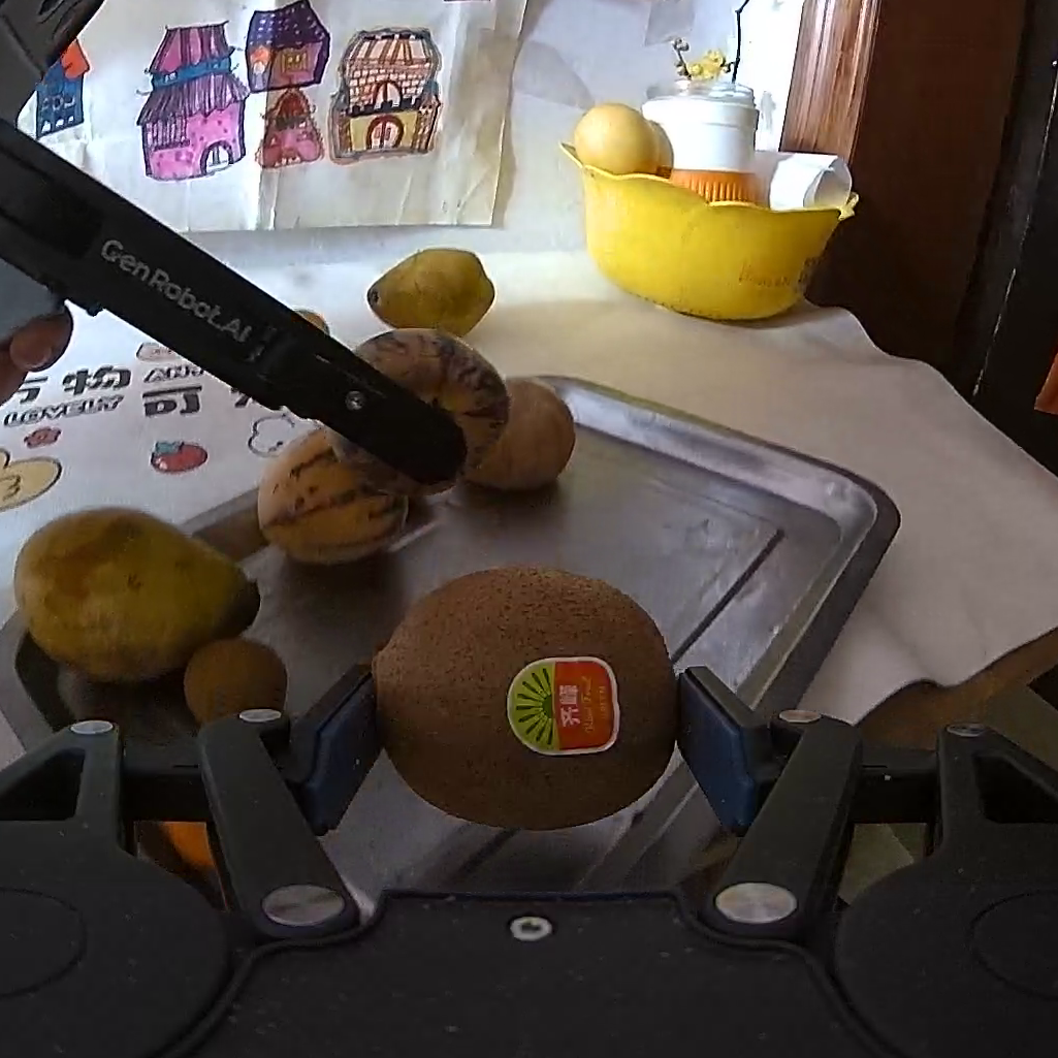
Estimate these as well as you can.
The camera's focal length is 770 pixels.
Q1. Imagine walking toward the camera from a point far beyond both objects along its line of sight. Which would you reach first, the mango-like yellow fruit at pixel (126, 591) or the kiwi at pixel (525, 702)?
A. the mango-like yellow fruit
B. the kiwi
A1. A

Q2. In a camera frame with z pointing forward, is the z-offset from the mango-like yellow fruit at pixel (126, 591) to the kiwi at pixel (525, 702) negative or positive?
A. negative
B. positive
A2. A

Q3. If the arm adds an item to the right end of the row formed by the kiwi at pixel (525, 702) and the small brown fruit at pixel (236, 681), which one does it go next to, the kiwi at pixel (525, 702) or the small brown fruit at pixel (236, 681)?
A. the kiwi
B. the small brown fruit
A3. A

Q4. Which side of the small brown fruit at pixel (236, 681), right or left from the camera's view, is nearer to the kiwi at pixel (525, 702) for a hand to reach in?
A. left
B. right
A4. B

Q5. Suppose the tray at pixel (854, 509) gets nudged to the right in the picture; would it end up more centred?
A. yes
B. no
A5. B

